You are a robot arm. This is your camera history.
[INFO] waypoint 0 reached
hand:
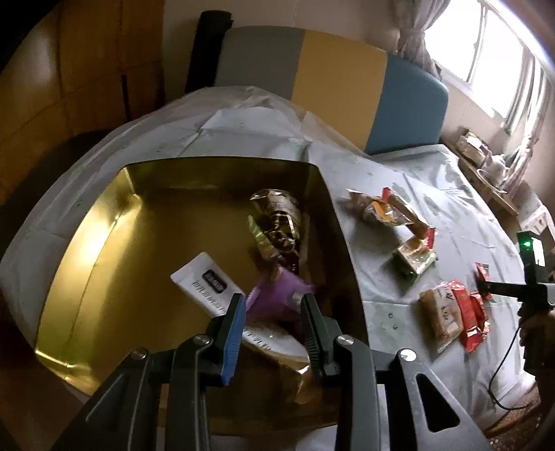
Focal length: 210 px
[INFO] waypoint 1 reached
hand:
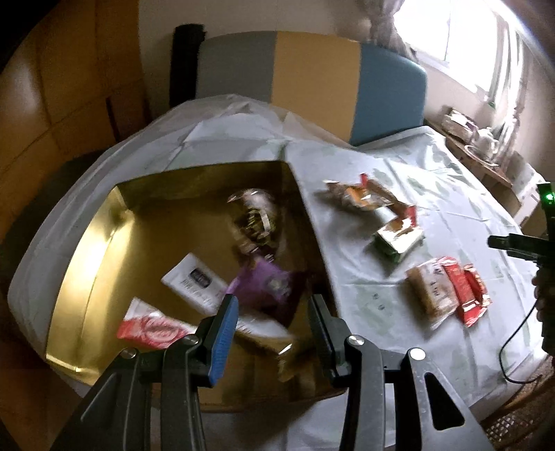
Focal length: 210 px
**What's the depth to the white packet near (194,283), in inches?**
~8.2 inches

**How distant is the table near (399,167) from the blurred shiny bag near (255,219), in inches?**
~15.9 inches

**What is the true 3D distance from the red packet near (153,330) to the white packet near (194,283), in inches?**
~2.6 inches

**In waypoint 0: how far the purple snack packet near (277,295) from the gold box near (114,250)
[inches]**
~8.0 inches

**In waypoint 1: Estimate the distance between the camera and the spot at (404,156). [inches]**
~28.3 inches

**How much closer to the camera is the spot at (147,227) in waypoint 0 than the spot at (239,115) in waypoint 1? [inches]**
13.0 inches

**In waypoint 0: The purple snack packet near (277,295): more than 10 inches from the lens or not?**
no

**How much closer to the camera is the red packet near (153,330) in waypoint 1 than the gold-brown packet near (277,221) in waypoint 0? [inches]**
1.9 inches

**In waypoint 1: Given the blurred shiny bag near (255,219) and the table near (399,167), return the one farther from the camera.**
the table

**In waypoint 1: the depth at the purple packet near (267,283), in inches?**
~7.1 inches

